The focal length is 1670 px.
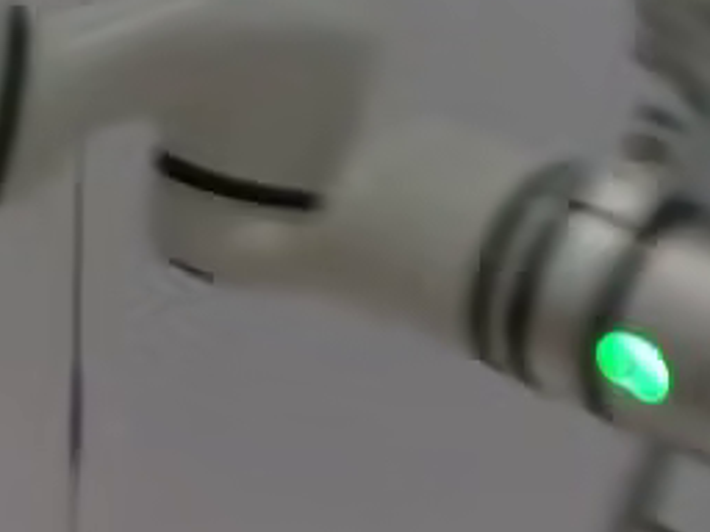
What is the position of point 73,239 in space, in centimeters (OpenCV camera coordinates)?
(-13.2, -1.2, 78.4)

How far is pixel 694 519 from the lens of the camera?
0.88m

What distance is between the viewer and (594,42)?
84.9 centimetres

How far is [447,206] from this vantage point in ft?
1.50

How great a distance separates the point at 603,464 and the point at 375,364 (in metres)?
0.13

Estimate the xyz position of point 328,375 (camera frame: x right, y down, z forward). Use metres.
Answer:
(-0.013, 0.054, 0.822)

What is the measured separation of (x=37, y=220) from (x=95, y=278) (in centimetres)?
3.9

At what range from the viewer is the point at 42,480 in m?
0.79

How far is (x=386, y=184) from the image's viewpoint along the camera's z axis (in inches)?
18.34

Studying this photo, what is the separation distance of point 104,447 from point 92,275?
82 mm

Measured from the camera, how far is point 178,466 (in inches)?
31.64

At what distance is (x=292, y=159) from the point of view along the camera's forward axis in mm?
468

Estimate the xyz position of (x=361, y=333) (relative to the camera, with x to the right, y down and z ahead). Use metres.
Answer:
(0.003, 0.033, 0.825)

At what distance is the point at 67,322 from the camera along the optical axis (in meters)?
0.79

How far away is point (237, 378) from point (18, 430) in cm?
10.6

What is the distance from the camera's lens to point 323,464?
2.702 feet

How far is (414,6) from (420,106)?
4.9cm
